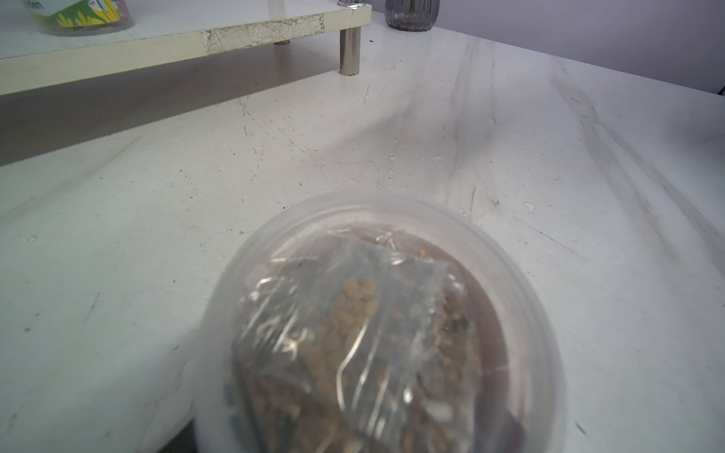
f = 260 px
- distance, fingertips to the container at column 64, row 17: 0.26 metres
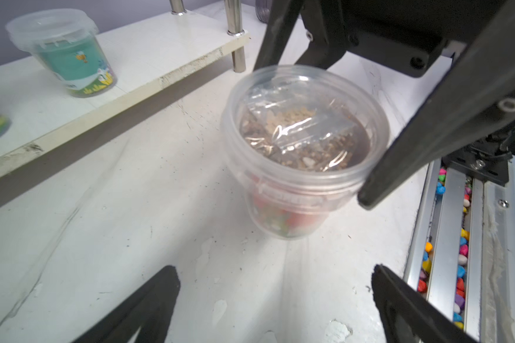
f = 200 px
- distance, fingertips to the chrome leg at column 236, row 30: 0.37 metres
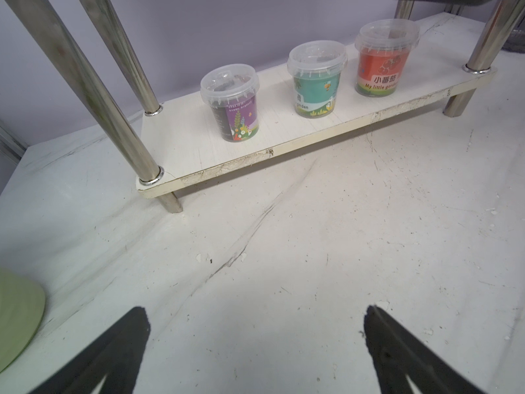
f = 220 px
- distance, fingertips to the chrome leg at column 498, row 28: 0.41 metres
